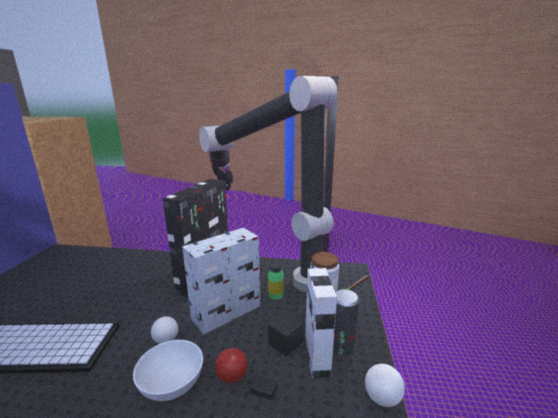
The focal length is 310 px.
Tell me if the bowl located at x=168, y=370 is nearer to the camera than 92 cm.
=> Yes
If I'm looking through this camera, how far away is point x=328, y=150?
=> 217.5 cm
distance camera the can located at x=345, y=322
=> 62.0 cm
For this photo, is the box located at x=222, y=278 or the ball located at x=384, y=385 closer to the camera?
=> The ball
how much behind point x=74, y=324 is point x=285, y=282
=> 18.3 cm
Give me the range from the camera to point x=395, y=326.
=> 177.1 cm
